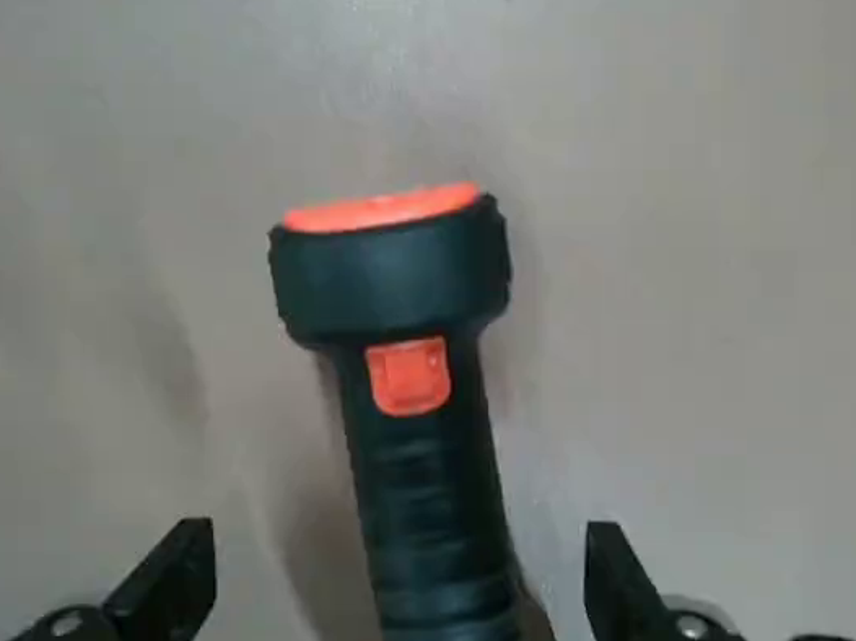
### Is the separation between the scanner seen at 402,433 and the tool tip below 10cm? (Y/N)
Y

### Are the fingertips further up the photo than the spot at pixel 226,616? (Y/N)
Y

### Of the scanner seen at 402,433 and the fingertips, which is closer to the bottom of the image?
the fingertips

